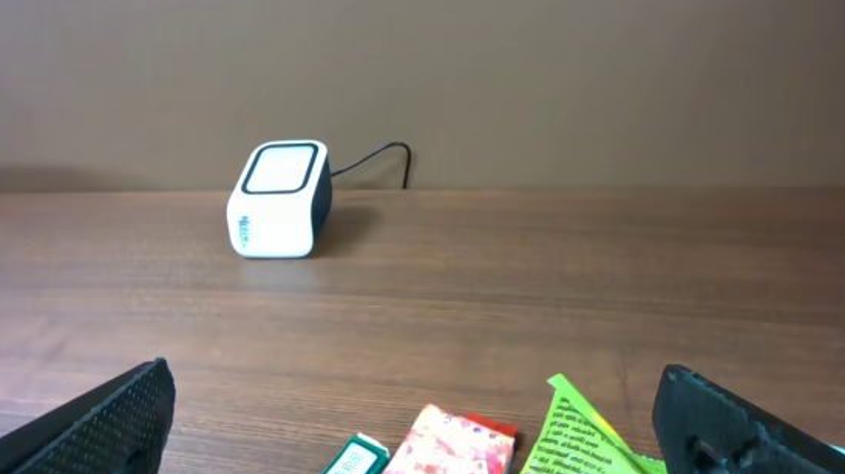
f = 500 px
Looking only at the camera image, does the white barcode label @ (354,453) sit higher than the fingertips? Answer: no
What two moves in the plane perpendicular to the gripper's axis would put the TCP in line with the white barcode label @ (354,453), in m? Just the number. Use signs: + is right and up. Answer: (-0.032, -0.161)
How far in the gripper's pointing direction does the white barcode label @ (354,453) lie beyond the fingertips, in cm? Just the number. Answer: 11.5
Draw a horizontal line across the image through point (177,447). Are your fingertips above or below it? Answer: above
